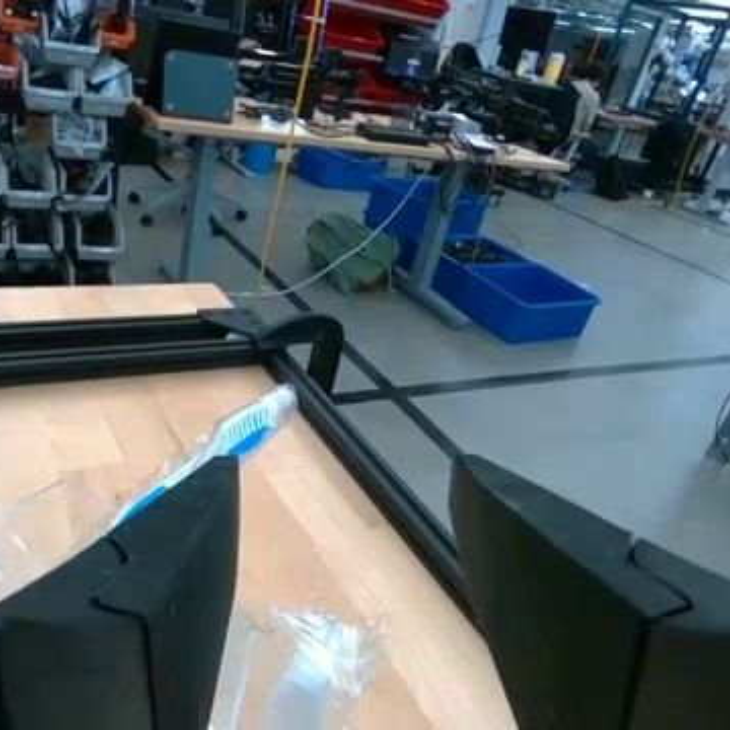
the toothbrush at (244, 432) left-right relation to gripper: left
the toothbrush at (244, 432) along-axis offset from the jaw tips: 15.2 centimeters
